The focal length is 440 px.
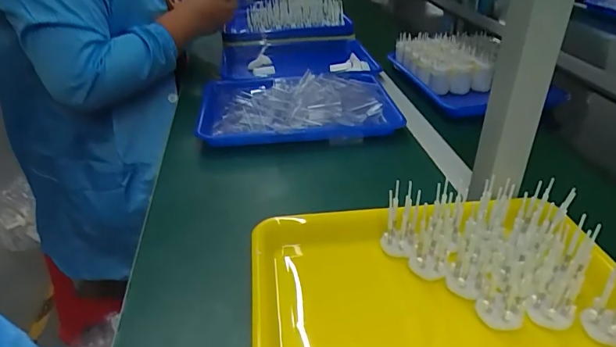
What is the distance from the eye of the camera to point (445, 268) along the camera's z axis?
418 mm

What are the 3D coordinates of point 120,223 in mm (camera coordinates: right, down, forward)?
(-391, 105, 921)

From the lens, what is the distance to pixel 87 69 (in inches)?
30.31

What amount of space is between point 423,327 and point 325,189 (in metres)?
0.29

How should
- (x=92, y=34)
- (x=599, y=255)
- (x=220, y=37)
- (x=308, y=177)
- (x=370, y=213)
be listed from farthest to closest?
1. (x=220, y=37)
2. (x=92, y=34)
3. (x=308, y=177)
4. (x=370, y=213)
5. (x=599, y=255)

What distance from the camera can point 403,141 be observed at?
71.6cm

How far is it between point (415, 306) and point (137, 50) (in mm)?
677

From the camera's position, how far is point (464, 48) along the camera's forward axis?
94.9 cm

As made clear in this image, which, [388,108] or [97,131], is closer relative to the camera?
[388,108]

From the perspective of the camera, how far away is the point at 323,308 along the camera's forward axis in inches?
19.75

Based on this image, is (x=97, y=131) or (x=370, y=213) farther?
(x=97, y=131)

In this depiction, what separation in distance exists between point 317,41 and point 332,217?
754mm

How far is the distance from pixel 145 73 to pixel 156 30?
8.4cm

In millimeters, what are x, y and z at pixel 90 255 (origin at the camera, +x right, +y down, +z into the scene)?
(-507, 190, 1028)

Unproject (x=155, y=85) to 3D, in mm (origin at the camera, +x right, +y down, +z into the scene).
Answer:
(-307, -178, 891)

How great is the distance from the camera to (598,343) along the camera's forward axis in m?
0.36

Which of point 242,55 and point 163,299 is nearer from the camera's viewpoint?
point 163,299

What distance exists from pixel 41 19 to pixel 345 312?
2.242 ft

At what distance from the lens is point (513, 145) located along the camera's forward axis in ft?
1.57

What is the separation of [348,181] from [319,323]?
0.26 meters

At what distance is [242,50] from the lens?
3.648 feet

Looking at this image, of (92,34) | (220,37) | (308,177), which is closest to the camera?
(308,177)

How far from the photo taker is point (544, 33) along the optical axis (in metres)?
0.41
